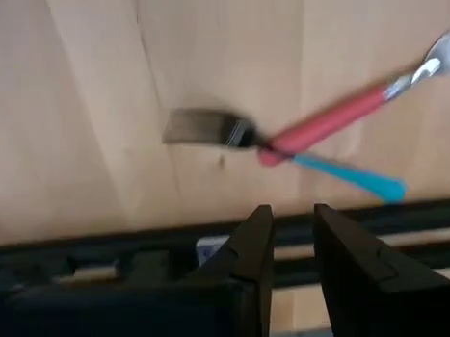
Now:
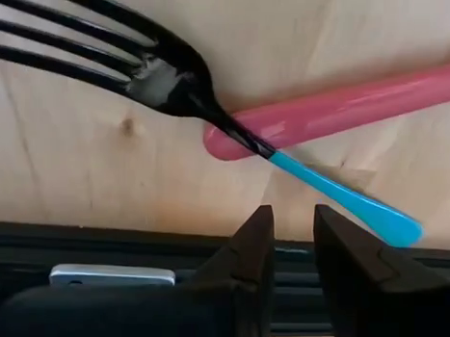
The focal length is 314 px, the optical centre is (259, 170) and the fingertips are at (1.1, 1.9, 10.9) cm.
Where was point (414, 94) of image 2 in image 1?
[355, 110]
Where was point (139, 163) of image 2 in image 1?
[228, 180]
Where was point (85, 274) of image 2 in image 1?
[213, 243]
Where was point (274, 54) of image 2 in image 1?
[283, 106]
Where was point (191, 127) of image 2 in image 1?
[252, 152]
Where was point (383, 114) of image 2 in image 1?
[343, 124]
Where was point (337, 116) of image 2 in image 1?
[321, 129]
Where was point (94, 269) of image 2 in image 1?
[219, 237]
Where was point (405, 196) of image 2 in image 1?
[383, 164]
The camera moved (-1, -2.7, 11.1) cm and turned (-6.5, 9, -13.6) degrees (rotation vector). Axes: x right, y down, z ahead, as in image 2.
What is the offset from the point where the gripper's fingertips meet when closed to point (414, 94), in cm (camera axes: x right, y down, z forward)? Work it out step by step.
Same point in image 1: (355, 110)
Lens distortion: small
Without the rotation = (355, 110) rotated by (6.5, -9, 13.6) degrees = (320, 94)
Parallax in x = 320 − 414 = -94 px
Pixels from centre = 320 − 259 = 61 px
Depth = (focal length × move right − pixels from centre × move ahead) / parallax = (314 × (-1) − 61 × 11.1) / (-94) = (-314 − 677.1) / (-94) = -991.1 / (-94) = 10.5 cm
Right of the camera = (x − centre x) × depth / focal length = (414 − 259) × 10.5 / 314 = 5.2 cm
Down from the camera = (y − centre y) × depth / focal length = (94 − 170) × 10.5 / 314 = -2.5 cm
From the fingertips = (right, down, depth) − fingertips = (5.2, -2.5, 10.5) − (1.1, 1.9, 10.9) = (4.1, -4.4, -0.4) cm
Between the fingers? no
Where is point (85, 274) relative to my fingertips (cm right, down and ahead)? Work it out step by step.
Same point in image 1: (213, 243)
Lens distortion: small
Without the rotation = (213, 243) rotated by (6.5, -9, 13.6) degrees = (150, 190)
Parallax in y = 190 − 274 = -84 px
Pixels from centre = 190 − 170 = 20 px
Depth = (focal length × move down − pixels from centre × move ahead) / parallax = (314 × (-2.7) − 20 × 11.1) / (-84) = (-847.8 − 222) / (-84) = -1069.8 / (-84) = 12.7 cm
Right of the camera = (x − centre x) × depth / focal length = (85 − 259) × 12.7 / 314 = -7.0 cm
Down from the camera = (y − centre y) × depth / focal length = (274 − 170) × 12.7 / 314 = 4.2 cm
From the fingertips = (right, down, depth) − fingertips = (-7.0, 4.2, 12.7) − (1.1, 1.9, 10.9) = (-8.1, 2.3, 1.8) cm
Between the fingers? no
